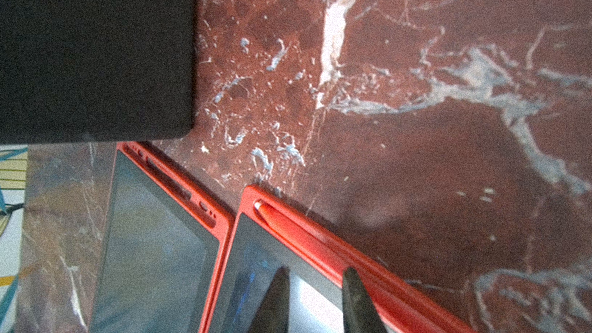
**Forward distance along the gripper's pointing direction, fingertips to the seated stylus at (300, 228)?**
2.4 cm

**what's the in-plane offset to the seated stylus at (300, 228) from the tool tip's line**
0.7 cm left, then 0.1 cm up

